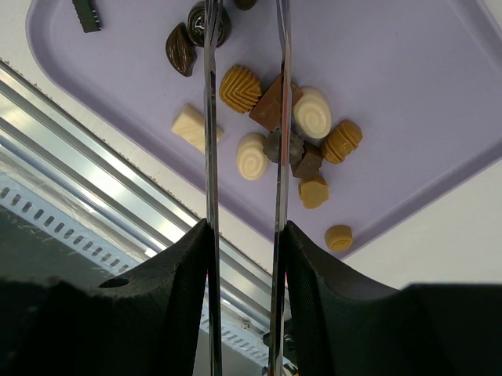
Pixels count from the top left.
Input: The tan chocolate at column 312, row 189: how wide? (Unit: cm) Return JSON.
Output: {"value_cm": 2.4}
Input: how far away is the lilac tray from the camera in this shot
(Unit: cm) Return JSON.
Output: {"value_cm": 20.7}
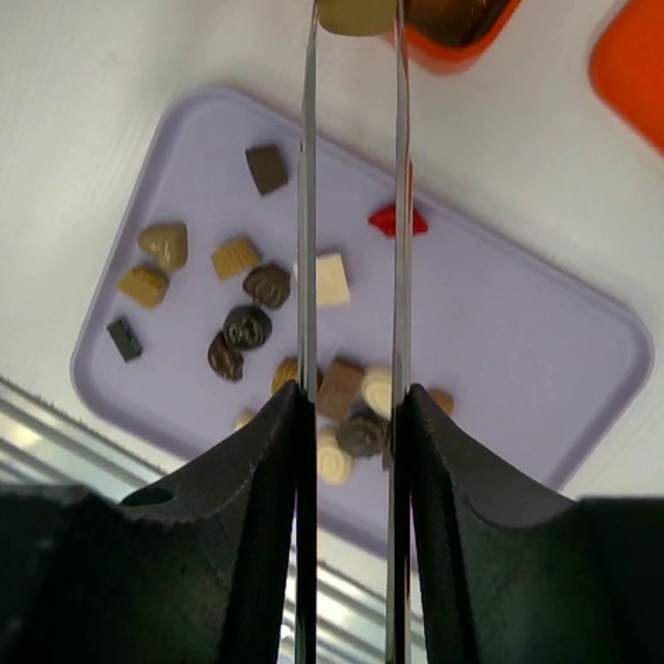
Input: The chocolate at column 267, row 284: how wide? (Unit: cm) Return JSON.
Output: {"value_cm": 2.5}
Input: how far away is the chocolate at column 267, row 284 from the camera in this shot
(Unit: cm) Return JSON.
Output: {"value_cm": 31.0}
